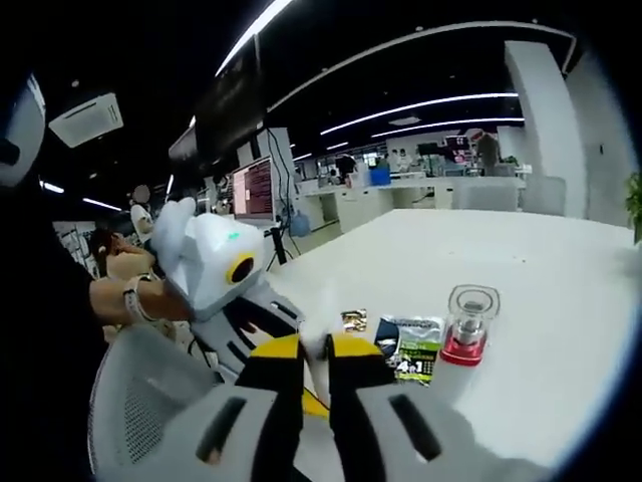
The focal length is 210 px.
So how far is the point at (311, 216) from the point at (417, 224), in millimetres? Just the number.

3124

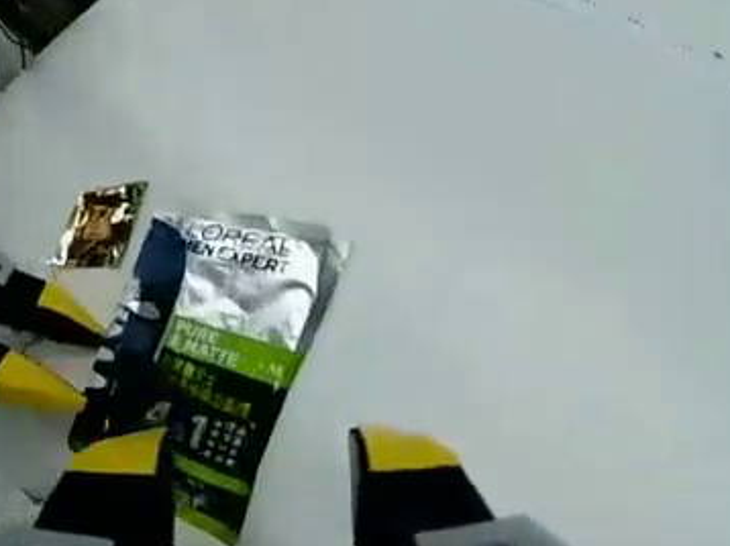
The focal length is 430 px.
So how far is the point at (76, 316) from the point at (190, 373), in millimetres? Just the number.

74

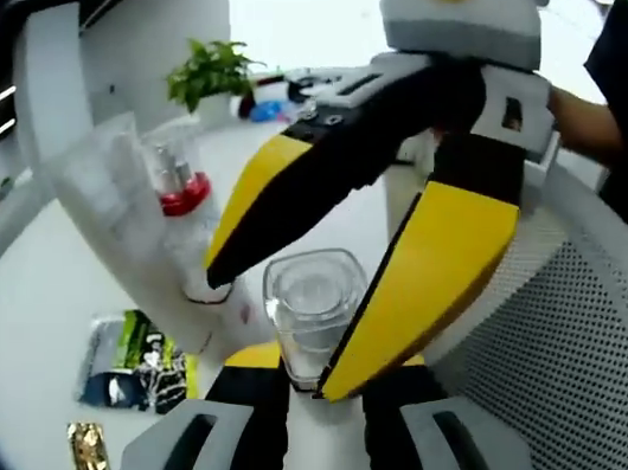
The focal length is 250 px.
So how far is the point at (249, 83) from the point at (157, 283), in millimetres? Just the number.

919

